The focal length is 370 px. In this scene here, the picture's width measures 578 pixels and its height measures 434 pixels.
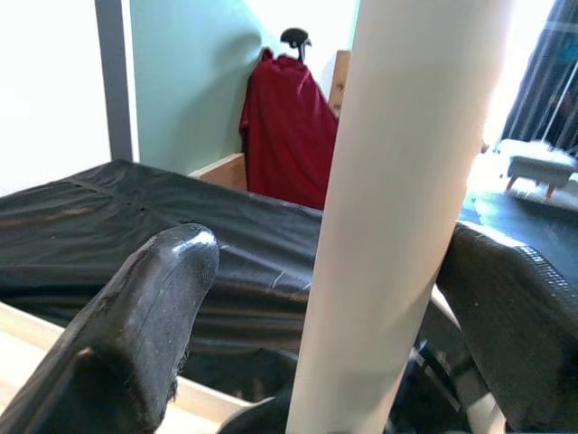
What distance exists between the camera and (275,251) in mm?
576

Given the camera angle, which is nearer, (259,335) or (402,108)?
(402,108)

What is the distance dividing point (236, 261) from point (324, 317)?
1.506ft

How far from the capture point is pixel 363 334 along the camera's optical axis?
85mm

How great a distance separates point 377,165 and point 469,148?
1.9 centimetres

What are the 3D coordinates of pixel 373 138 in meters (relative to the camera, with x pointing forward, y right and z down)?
(0.073, 0.016, -0.015)

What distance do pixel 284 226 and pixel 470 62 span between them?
594 mm

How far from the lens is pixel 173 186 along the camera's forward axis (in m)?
0.77

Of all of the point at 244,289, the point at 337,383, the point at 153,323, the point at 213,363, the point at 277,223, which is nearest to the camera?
the point at 153,323

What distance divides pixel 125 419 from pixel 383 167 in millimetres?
64

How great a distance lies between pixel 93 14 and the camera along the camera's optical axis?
2.445 ft

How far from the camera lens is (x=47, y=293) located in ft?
1.41

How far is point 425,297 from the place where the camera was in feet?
0.28

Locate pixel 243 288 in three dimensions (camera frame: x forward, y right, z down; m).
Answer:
(0.477, -0.064, 0.095)

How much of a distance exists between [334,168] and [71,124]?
0.83 metres

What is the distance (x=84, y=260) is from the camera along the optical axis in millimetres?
507

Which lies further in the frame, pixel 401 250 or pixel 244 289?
pixel 244 289

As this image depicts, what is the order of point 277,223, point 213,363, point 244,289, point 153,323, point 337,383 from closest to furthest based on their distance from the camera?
point 153,323 → point 337,383 → point 213,363 → point 244,289 → point 277,223

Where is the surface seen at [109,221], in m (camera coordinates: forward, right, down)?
(0.627, -0.314, 0.009)

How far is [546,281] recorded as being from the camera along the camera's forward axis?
6.3 centimetres

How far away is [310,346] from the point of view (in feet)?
0.31

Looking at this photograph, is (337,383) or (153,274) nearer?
(153,274)
